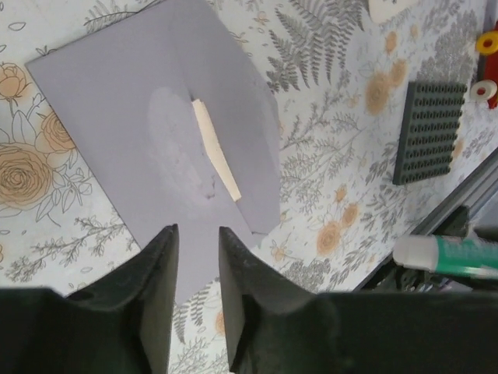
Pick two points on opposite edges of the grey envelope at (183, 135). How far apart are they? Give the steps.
True size: about 22.0 cm
Edge pixels: (112, 24), (254, 245)
Size in the image = sqrt((254 - 112)^2 + (245 - 24)^2) = 263 px
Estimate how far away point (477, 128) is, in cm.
52.8
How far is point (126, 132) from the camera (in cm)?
23.0
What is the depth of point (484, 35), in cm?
45.1
